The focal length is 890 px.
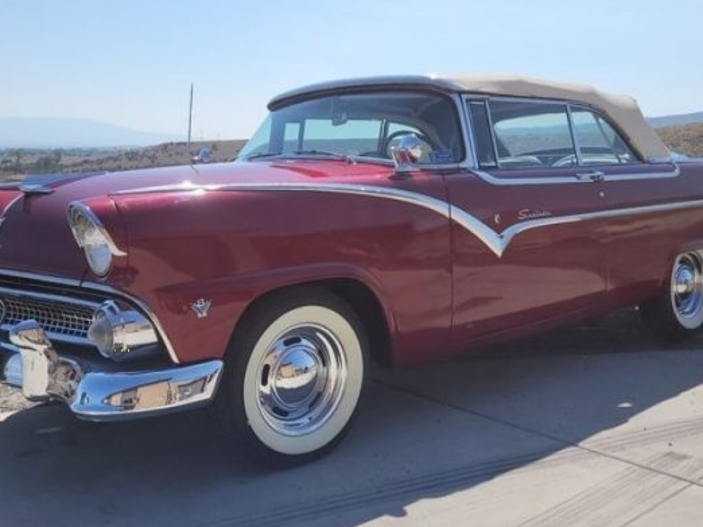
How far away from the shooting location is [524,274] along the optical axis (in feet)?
14.2

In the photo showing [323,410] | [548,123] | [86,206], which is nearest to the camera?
[86,206]

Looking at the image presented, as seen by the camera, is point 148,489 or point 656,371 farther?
point 656,371

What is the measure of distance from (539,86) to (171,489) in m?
2.86

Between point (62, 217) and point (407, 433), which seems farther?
point (407, 433)

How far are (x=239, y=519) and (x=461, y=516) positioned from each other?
785mm

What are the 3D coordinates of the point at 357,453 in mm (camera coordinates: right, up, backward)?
(26, -807, -3751)

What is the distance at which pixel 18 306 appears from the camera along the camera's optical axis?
361 centimetres

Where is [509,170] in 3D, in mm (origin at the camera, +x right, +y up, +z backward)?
(780, 458, -4352)

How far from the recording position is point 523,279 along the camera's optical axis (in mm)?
4327

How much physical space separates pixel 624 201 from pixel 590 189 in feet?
1.10

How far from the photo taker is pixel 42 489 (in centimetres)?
342

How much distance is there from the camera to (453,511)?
3.16m

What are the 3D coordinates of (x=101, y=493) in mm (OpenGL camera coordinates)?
(-946, -874, -3381)

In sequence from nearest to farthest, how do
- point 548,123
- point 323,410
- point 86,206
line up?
point 86,206, point 323,410, point 548,123

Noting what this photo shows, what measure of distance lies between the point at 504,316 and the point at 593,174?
3.61 ft

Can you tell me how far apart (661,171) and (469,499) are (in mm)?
2942

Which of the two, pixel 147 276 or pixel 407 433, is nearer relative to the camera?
pixel 147 276

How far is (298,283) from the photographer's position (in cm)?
345

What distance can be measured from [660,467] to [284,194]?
1861mm

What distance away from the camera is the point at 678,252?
215 inches

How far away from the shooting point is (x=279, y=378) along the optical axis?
3547 mm

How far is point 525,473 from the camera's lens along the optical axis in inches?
137
